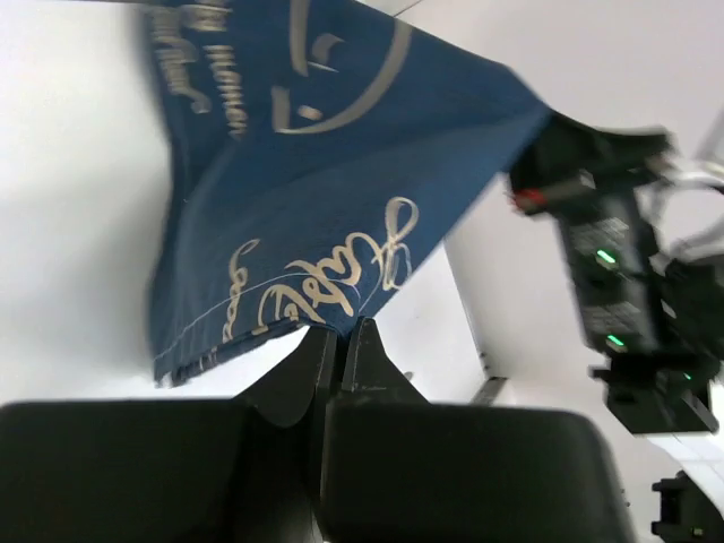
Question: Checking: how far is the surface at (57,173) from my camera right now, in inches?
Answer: The surface at (57,173) is at a depth of 15 in.

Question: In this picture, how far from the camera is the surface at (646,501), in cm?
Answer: Looking through the camera, the surface at (646,501) is about 85 cm away.

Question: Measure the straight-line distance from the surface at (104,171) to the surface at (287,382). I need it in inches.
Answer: The vector from the surface at (104,171) to the surface at (287,382) has a length of 16 in.

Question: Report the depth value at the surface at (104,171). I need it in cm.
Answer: From where the picture was taken, the surface at (104,171) is about 40 cm away.

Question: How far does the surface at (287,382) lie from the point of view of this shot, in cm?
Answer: The z-distance from the camera to the surface at (287,382) is 9 cm.

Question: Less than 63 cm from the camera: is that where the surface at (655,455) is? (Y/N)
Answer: N

